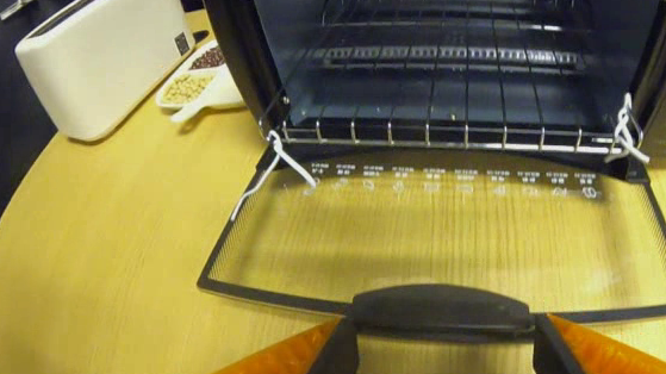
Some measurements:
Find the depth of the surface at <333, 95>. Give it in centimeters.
32.9 cm

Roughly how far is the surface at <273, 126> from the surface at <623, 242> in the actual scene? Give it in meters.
0.258 m

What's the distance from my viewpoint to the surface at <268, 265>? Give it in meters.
0.260 m

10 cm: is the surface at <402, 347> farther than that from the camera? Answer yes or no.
Yes

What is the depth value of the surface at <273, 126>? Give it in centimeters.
27.4 cm

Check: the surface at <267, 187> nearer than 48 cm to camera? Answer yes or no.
Yes

